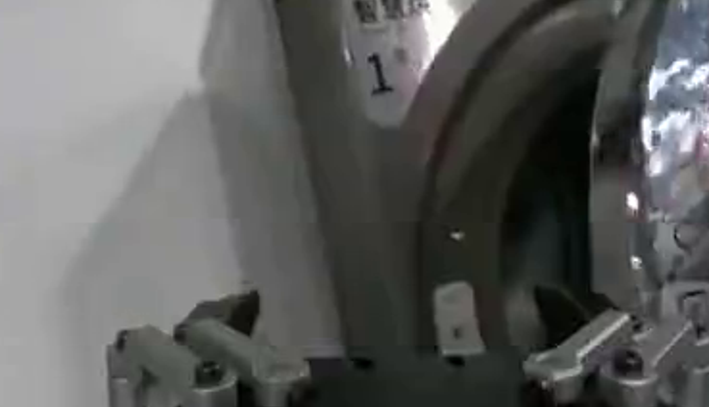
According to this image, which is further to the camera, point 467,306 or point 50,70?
point 50,70

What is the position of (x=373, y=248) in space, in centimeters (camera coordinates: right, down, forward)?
(1.7, 3.7, 53.2)

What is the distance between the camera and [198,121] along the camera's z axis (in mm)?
1308

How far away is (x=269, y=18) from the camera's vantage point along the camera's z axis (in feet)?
1.837

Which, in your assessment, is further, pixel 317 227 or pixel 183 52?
pixel 183 52

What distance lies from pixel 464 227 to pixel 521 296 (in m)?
0.086

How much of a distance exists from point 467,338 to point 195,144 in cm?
89.9

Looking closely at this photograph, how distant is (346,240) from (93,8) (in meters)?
0.977

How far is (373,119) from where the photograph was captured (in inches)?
20.89

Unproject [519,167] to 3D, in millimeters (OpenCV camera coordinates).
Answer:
(151, -33, 573)

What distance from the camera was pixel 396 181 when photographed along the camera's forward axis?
53.7 cm

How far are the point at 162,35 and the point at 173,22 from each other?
0.125ft

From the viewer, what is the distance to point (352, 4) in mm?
527

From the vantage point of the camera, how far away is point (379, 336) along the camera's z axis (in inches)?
20.92

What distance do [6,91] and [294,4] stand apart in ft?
2.945

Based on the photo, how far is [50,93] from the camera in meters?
1.217

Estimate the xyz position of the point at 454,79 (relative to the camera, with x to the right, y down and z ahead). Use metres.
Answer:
(0.088, -0.109, 0.550)

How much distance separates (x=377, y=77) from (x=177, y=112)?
33.57 inches

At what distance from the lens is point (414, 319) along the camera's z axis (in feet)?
1.757

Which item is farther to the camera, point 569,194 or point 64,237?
point 64,237

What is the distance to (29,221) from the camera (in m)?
1.198
